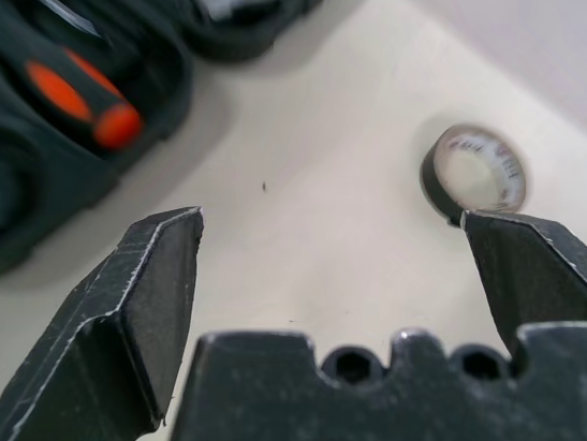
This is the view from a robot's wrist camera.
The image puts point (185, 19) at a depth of 200 millimeters.
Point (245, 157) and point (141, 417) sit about 157 millimeters from each other.
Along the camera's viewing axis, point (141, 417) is 69 millimeters out.
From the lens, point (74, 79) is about 184 millimeters away.
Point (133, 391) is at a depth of 66 millimeters.
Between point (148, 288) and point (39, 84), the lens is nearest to point (148, 288).
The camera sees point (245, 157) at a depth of 213 millimeters.
